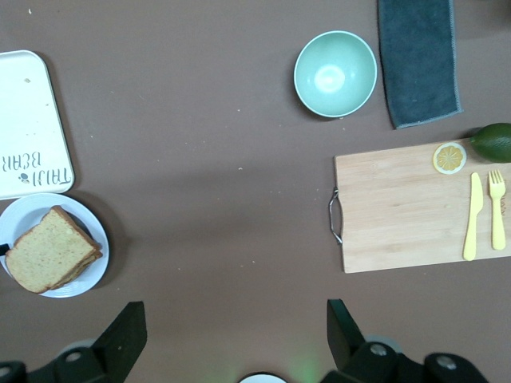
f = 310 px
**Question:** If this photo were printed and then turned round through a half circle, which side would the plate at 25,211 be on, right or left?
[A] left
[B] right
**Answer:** B

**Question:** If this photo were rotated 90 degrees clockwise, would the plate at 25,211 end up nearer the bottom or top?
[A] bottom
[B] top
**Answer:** B

